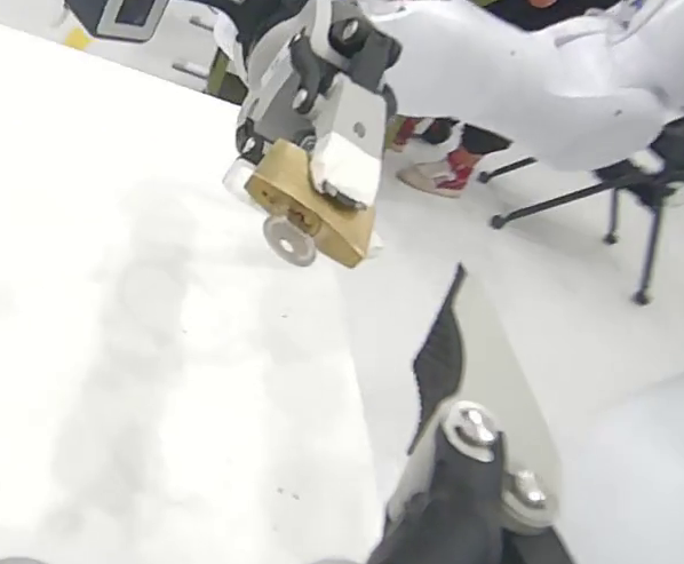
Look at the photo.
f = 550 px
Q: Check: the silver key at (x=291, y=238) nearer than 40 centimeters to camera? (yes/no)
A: Yes.
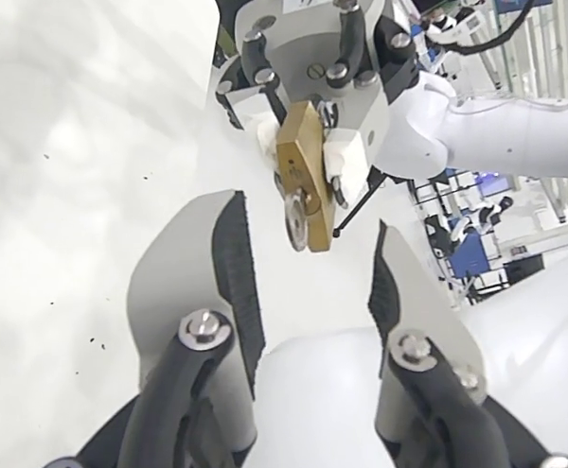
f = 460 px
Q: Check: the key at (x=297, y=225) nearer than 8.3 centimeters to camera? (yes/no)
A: No.
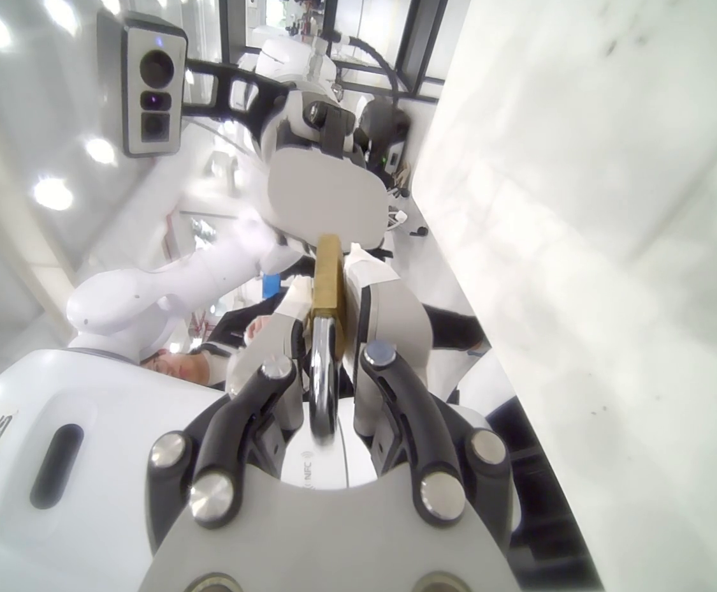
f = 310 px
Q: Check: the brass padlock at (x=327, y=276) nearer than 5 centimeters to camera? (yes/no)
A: No.
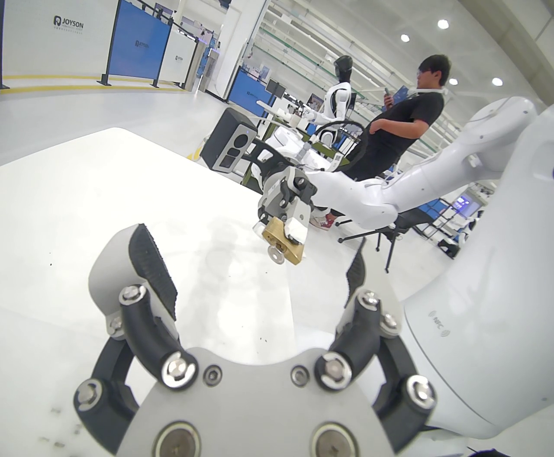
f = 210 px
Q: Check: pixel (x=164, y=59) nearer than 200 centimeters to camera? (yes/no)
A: No.
